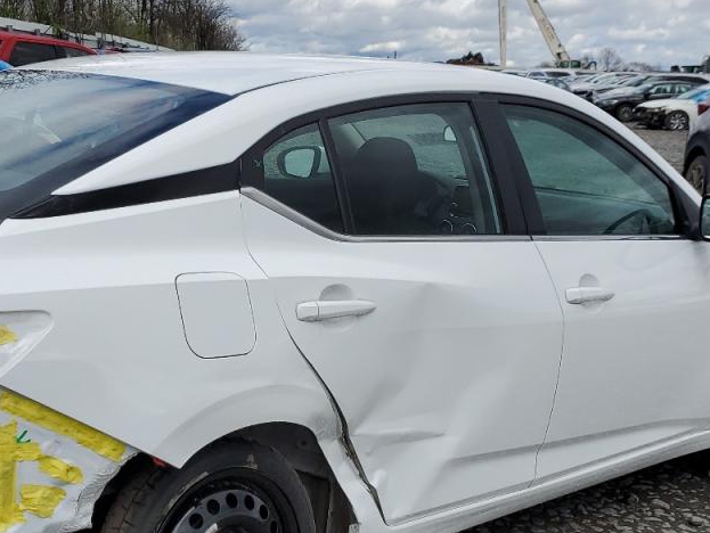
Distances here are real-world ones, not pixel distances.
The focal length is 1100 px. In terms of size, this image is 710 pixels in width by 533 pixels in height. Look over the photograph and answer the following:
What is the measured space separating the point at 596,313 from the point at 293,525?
1309 millimetres

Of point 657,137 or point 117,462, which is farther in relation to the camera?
point 657,137

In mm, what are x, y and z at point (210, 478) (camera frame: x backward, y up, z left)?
(-2617, -514, 349)

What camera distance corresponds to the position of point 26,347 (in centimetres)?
218

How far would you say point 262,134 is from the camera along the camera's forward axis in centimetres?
283

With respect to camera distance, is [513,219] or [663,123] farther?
[663,123]

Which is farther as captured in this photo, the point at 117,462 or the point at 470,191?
the point at 470,191

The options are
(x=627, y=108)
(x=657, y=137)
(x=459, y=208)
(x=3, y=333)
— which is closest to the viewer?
(x=3, y=333)

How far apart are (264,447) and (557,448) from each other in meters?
1.28

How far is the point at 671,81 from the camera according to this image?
113 ft

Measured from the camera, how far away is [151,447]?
238 cm

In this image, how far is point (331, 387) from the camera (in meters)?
2.82

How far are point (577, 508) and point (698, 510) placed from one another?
0.48 meters

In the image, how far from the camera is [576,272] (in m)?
3.60

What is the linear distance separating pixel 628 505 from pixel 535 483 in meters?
1.05

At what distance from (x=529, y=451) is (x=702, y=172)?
938cm

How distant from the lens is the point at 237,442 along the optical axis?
2.66 meters

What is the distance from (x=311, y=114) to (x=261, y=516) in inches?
42.4

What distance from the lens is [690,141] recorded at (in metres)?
12.7

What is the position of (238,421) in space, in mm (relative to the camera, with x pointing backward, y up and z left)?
(-2568, -367, 274)

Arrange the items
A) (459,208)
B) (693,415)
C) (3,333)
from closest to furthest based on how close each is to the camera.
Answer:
1. (3,333)
2. (459,208)
3. (693,415)

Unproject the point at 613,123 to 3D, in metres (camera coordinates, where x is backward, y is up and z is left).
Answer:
(-4.05, 0.49, -0.89)

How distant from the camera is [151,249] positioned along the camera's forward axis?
8.17 ft
